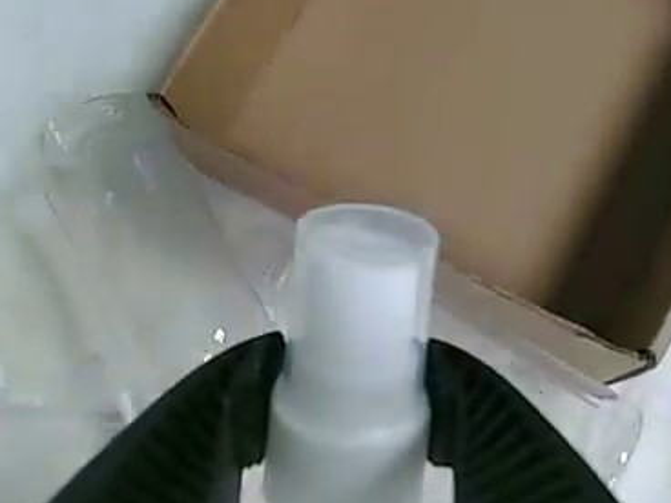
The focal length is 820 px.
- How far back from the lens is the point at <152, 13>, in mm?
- 302 mm.
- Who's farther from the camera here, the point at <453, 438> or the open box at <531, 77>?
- The open box at <531, 77>.
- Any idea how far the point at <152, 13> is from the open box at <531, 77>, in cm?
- 13.9 cm.
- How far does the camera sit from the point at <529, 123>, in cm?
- 29.6 cm.
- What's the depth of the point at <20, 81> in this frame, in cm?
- 29.6 cm.
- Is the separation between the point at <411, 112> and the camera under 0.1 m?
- Nope.
